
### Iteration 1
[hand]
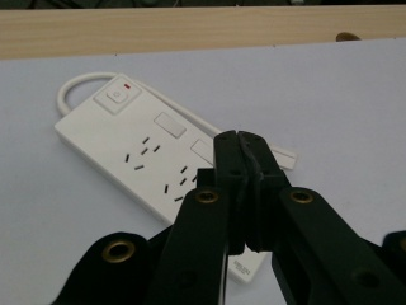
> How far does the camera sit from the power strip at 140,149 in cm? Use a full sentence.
The power strip at 140,149 sits 24.9 centimeters from the camera.

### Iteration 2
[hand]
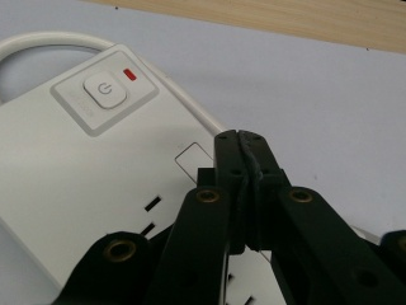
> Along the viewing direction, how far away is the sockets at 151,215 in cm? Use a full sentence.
Seen from the camera, the sockets at 151,215 lie at a depth of 11.4 centimeters.
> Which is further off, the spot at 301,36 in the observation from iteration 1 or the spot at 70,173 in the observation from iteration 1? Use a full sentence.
Checking the spot at 301,36 in the observation from iteration 1 against the spot at 70,173 in the observation from iteration 1, the farther from the camera turns out to be the spot at 301,36 in the observation from iteration 1.
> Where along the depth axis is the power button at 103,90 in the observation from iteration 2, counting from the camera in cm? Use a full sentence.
Measured from the camera, the power button at 103,90 in the observation from iteration 2 is 12.4 centimeters away.
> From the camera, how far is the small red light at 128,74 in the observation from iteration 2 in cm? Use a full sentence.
By my estimate, the small red light at 128,74 in the observation from iteration 2 is 13.0 centimeters from the camera.
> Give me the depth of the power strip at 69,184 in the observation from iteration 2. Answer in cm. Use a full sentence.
The distance from the camera to the power strip at 69,184 in the observation from iteration 2 comes out to 11.0 centimeters.
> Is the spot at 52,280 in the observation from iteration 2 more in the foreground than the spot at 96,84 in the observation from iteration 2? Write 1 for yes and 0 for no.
1
